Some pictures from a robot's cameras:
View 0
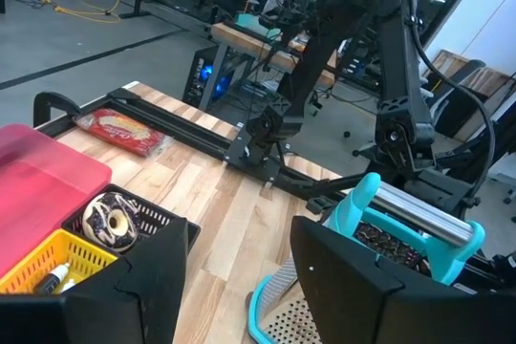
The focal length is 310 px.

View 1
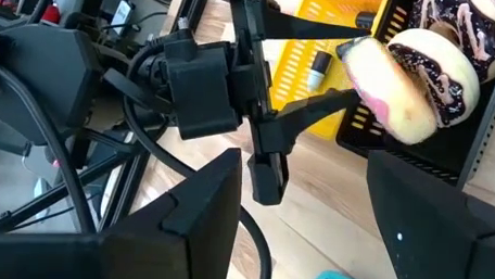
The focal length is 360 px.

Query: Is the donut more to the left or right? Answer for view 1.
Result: Right
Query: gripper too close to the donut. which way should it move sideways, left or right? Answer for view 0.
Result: Right
